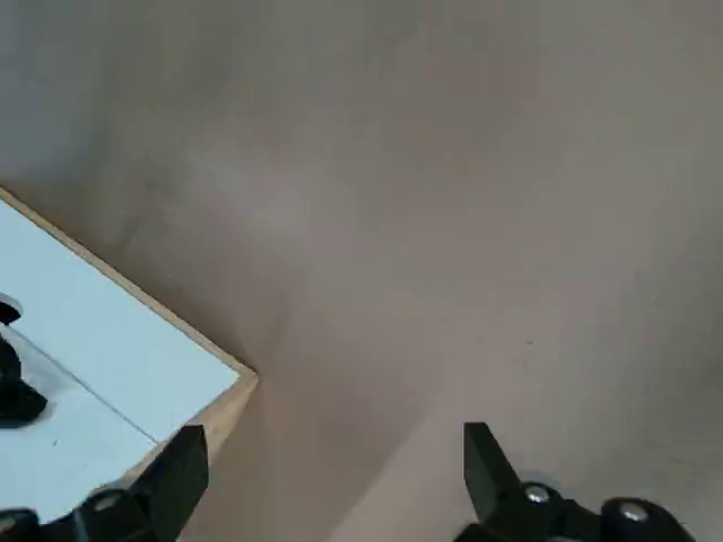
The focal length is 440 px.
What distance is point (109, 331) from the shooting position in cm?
34.5

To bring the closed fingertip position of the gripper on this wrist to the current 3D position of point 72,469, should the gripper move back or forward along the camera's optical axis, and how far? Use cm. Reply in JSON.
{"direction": "forward", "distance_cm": 8.8}

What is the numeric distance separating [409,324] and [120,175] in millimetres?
287

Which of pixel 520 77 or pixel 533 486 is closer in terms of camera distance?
pixel 533 486

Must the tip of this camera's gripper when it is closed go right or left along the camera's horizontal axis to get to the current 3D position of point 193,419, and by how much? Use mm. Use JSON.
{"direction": "left", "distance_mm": 114}

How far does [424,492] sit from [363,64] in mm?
344

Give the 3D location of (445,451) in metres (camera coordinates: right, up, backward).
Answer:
(0.068, -0.146, -0.356)

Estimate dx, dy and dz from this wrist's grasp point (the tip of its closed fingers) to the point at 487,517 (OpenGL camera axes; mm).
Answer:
(36, 1, 60)

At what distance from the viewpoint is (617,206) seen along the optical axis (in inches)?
11.00

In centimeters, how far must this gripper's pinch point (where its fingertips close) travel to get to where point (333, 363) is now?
21.4

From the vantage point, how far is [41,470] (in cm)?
23.6

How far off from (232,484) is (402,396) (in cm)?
21.3

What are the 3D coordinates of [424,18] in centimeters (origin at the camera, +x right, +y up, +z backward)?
(4.0, 16.8, -28.7)

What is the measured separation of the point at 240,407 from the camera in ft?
1.29

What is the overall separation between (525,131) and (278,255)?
0.678 feet

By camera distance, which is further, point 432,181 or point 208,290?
point 208,290

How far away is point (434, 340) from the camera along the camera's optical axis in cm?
33.7

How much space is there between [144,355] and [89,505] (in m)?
0.27

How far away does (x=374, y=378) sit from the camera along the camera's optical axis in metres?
0.36

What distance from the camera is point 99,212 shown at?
0.41 m

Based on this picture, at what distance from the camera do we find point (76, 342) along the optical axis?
0.32 meters

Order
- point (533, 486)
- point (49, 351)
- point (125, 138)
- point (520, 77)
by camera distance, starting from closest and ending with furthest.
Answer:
point (533, 486)
point (520, 77)
point (49, 351)
point (125, 138)

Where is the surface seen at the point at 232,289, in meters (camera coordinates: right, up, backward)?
(-0.114, -0.015, -0.381)

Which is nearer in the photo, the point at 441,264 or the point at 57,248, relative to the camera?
the point at 441,264

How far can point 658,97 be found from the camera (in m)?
0.26

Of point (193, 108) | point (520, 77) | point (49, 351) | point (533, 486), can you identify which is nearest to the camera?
point (533, 486)

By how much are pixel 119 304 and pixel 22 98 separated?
216 millimetres
